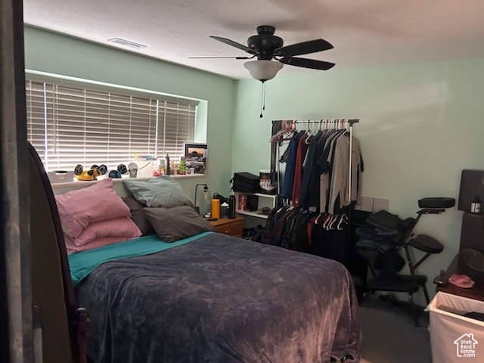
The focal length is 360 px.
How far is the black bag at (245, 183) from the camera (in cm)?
442.2
